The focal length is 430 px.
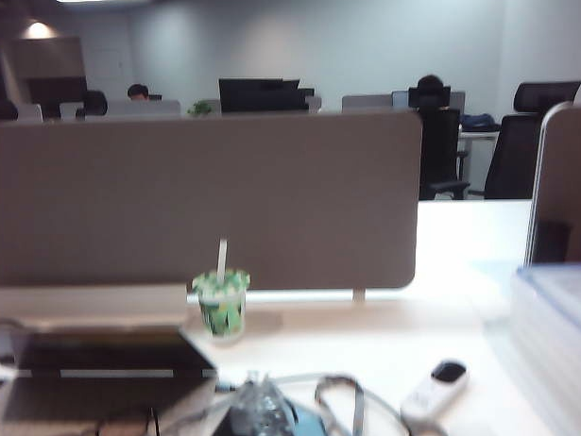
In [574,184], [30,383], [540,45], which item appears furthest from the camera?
[540,45]

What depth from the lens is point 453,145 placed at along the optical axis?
3390 millimetres

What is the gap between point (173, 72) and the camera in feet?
17.908

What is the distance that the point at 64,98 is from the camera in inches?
220.65

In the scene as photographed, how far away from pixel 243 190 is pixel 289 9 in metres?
4.826

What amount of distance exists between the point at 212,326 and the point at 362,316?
10.45 inches

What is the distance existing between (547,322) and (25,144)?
33.50 inches

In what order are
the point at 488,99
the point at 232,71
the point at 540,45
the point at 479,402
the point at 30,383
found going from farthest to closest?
1. the point at 232,71
2. the point at 488,99
3. the point at 540,45
4. the point at 30,383
5. the point at 479,402

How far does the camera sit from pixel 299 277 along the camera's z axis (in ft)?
2.622

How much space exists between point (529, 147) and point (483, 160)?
2.160 meters

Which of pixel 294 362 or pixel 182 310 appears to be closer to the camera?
pixel 294 362

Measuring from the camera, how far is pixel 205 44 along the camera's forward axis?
528.5 cm

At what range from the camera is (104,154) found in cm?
73.9

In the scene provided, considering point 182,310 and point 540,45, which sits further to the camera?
point 540,45

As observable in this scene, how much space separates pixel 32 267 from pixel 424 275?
78.1cm

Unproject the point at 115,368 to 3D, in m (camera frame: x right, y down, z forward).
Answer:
(-0.242, 0.209, 0.602)

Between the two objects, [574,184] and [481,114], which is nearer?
[574,184]

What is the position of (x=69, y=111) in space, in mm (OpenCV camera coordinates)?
(-2276, -1095, 4479)

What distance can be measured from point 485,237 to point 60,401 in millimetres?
1022

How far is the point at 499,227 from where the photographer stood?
1.224 meters

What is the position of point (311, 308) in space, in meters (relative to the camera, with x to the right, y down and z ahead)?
(0.039, 0.169, 0.801)

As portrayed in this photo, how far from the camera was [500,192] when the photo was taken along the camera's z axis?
2338 mm

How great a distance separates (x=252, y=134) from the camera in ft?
2.366
